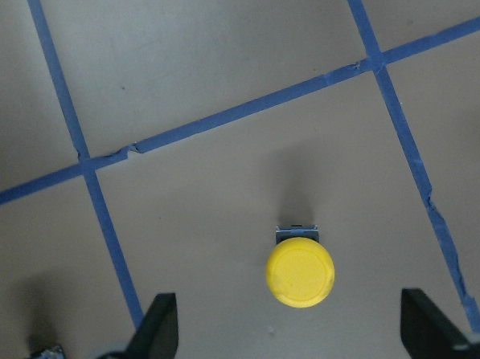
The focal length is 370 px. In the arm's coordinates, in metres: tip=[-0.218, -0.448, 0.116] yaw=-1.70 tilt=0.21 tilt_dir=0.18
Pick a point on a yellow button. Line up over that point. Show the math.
Yellow button: at (299, 267)
Spot straight below the gripper: (286, 269)
Gap right in the picture ≈ 0.008 m
Gap up in the picture ≈ 0.002 m
Picture right, in the arm's axes = (cos(yaw), sin(yaw)) = (cos(-1.70), sin(-1.70)) = (-0.129, -0.992)
Picture up, in the arm's axes = (-sin(yaw), cos(yaw)) = (0.992, -0.129)
Move = gap right · picture right + gap up · picture up = 0.008 · (-0.129, -0.992) + 0.002 · (0.992, -0.129) = (0.001, -0.008) m
New position = tip + move = (-0.218, -0.448) + (0.001, -0.008) = (-0.217, -0.456) m
Length of the move = √(0.001² + (-0.008)²) = 0.008 m
Lined up already (within 0.02 m)? 0.008 < 0.02, so yes
